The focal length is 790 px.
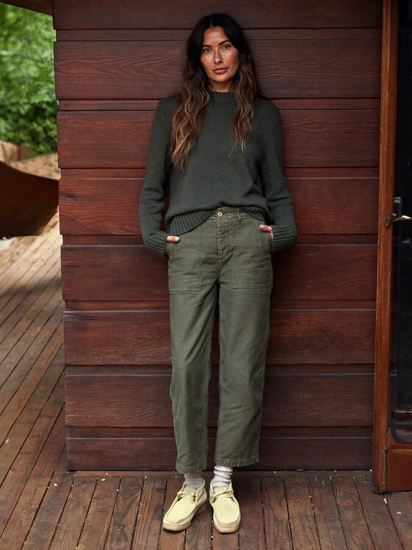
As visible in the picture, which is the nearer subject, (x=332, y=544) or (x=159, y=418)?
(x=332, y=544)

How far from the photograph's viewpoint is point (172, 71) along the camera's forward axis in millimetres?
3117

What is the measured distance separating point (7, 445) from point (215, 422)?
108 centimetres

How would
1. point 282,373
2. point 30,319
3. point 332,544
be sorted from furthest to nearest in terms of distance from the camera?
point 30,319, point 282,373, point 332,544

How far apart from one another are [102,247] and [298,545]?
1402 millimetres

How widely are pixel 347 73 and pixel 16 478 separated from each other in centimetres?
221

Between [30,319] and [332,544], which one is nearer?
[332,544]

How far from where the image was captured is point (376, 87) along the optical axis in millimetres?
3145

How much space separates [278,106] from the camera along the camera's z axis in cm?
315

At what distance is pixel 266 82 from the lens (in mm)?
3133

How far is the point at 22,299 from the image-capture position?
6.62 meters

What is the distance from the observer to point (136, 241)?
10.7 feet

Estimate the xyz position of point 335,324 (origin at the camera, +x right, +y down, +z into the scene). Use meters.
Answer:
(0.55, 0.21, 3.35)

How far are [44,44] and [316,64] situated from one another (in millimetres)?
9527

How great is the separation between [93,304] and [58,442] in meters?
0.88

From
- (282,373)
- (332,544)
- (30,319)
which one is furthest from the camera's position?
(30,319)

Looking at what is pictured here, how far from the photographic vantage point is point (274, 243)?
3.04 m

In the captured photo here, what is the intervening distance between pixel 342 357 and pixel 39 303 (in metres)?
3.68

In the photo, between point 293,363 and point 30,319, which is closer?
point 293,363

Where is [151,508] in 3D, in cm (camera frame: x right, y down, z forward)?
(-22, 94, 316)

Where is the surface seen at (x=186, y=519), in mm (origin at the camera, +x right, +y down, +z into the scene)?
(-75, 935, 3014)

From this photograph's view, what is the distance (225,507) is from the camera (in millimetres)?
3051

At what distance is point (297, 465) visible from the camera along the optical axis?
3.48m
